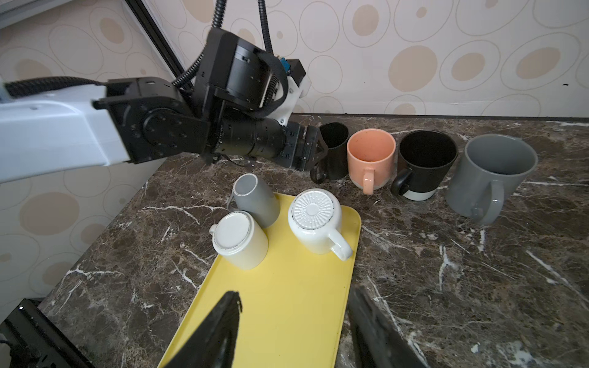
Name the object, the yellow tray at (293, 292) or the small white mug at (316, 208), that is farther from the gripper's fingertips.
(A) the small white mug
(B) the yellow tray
B
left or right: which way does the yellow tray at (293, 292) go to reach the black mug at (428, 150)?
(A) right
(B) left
A
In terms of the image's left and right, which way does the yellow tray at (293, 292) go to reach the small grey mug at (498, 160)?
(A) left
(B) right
B
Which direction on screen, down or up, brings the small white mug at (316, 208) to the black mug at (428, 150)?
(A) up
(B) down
A
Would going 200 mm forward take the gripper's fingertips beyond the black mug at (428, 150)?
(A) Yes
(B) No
B
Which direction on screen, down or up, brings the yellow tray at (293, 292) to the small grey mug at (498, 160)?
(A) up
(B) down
A
